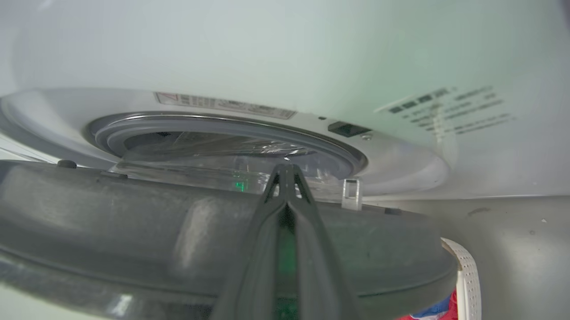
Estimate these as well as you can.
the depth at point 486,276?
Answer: Roughly 41.9 cm from the viewpoint.
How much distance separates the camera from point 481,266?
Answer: Maybe 42.9 cm.
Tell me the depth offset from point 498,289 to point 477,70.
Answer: Close to -33.2 cm.
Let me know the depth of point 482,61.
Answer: It's about 6.4 cm away.
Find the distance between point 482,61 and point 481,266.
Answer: approx 56.1 cm
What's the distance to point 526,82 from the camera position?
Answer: Close to 7.0 cm.
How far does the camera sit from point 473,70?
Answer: Point 473,70 sits about 6.9 cm away.
